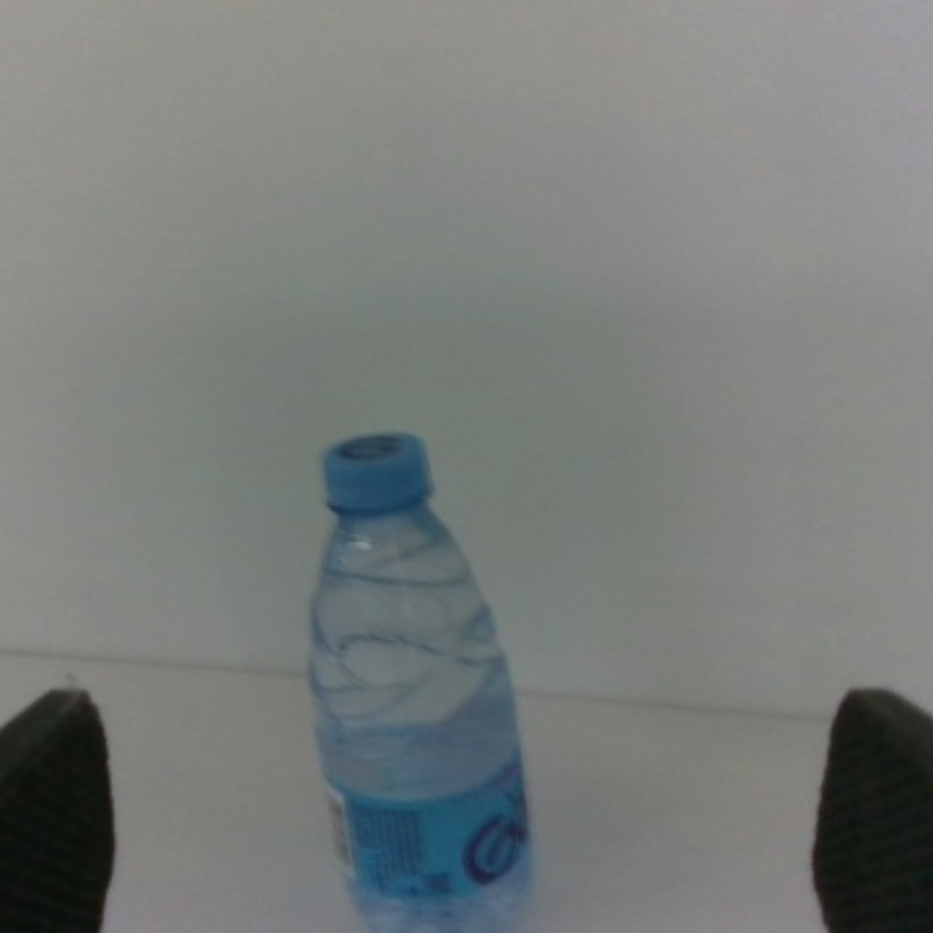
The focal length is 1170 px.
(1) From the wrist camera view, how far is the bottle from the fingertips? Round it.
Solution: about 0.24 m
